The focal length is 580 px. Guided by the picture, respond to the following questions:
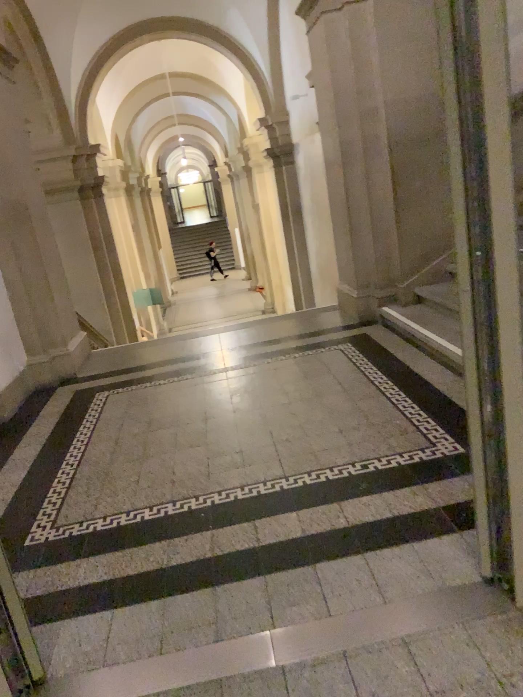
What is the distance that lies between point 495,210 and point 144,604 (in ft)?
6.15

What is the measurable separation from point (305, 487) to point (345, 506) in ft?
0.94

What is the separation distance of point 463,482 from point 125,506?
1680mm

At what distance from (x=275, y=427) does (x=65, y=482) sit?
1290 millimetres

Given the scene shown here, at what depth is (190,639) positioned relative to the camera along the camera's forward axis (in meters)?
2.03

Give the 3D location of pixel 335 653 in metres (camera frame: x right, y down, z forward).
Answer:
(0.24, 1.00, 1.86)

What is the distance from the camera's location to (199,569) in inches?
94.4

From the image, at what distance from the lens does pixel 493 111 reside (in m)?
1.51

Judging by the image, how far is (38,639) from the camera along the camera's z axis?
2.13 metres

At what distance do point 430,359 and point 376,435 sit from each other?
118 cm

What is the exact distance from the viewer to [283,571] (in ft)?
7.51

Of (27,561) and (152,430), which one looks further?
(152,430)

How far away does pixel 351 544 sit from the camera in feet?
7.83

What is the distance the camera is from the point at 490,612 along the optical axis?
1917mm

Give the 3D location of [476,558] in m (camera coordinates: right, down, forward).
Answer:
(0.78, 0.78, 2.08)

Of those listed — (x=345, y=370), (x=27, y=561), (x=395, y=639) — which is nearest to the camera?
(x=395, y=639)

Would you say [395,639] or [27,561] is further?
[27,561]

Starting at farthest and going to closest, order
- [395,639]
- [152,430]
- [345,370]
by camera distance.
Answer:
1. [345,370]
2. [152,430]
3. [395,639]

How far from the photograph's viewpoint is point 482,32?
1.54 m

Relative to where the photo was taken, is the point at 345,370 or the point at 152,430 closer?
the point at 152,430

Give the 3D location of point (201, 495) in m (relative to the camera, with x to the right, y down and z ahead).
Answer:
(-0.30, 0.80, 2.98)

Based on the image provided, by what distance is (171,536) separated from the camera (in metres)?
2.67

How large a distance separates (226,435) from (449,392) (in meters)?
1.44
